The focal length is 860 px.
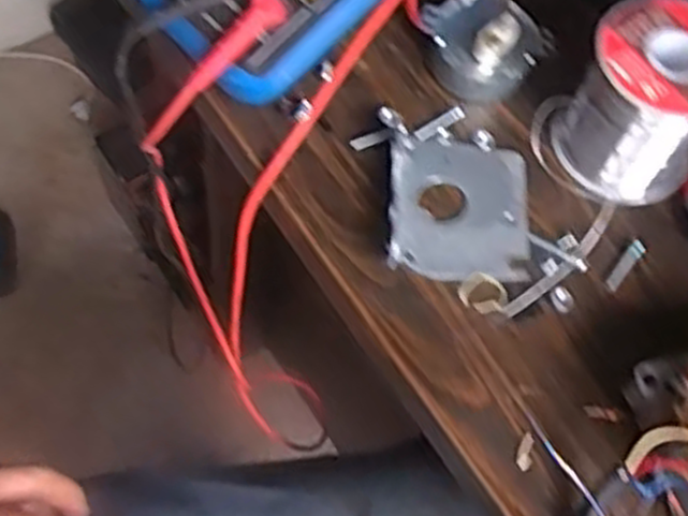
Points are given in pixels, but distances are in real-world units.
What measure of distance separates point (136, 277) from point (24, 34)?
0.451 m

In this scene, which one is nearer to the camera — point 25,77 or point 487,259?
point 487,259

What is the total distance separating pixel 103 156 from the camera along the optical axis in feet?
3.558

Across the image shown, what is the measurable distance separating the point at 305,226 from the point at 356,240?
24mm

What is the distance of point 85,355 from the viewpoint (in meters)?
1.146

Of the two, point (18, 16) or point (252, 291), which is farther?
point (18, 16)

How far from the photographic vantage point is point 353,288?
0.377m

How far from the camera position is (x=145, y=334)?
115.5cm

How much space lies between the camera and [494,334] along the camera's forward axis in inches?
14.51

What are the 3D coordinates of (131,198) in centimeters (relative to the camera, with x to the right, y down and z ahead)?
(-27.2, -7.6, 107.9)

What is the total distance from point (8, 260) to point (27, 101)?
26.9 centimetres

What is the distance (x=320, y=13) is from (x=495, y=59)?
0.085m

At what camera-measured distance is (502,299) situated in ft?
1.227

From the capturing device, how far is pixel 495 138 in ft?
1.349

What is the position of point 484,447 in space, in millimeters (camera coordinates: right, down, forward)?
(55, 75, 349)

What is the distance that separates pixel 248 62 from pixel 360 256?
9.9 centimetres

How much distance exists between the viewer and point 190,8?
1.240 feet

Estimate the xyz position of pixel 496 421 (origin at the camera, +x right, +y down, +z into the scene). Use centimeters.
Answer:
(6.1, 6.5, 35.3)

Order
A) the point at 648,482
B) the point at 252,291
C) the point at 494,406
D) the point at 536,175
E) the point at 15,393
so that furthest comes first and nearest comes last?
the point at 15,393, the point at 252,291, the point at 536,175, the point at 494,406, the point at 648,482

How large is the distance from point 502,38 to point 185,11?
0.145 m

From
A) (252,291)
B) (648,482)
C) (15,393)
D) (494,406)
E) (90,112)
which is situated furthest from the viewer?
(90,112)

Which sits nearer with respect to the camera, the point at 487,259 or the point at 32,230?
the point at 487,259

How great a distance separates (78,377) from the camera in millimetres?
1139
